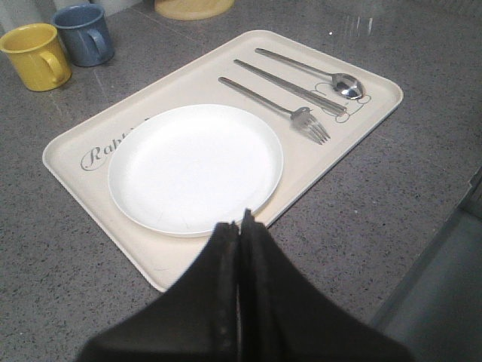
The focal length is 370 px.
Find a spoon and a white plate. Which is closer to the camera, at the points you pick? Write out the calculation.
Spoon: pixel (347, 86), depth: about 48.3 cm
White plate: pixel (199, 164), depth: about 40.9 cm
Depths: 40.9 < 48.3
Closer: white plate
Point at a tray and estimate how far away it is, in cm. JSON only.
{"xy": [77, 156], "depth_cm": 43.1}
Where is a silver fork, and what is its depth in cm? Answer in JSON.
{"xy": [305, 124], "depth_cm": 44.5}
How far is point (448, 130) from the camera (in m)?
0.428
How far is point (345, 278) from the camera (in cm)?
31.5
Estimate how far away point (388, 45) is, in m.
0.557
